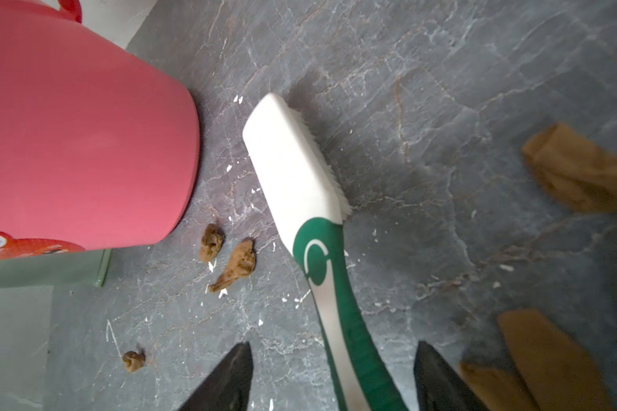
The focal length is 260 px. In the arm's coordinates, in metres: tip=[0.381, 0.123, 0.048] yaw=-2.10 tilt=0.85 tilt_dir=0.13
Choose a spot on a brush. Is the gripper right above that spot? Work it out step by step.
Brush: pixel (295, 162)
Going straight down, the gripper lands at: (382, 330)
Offset right in the image ≈ -0.029 m
Offset up in the image ≈ 0.076 m
Image right, in the arm's axes = (cos(yaw), sin(yaw)) = (cos(-2.10), sin(-2.10)) = (-0.505, -0.863)
Image up, in the arm's axes = (-sin(yaw), cos(yaw)) = (0.863, -0.505)
Move = offset right · image right + offset up · image up = -0.029 · (-0.505, -0.863) + 0.076 · (0.863, -0.505) = (0.080, -0.013) m
New position = tip + move = (0.381, 0.123) + (0.080, -0.013) = (0.461, 0.110) m
Length of the move = √(0.080² + (-0.013)²) = 0.081 m
Lined up (within 0.02 m)? 0.081 ≥ 0.02, so no
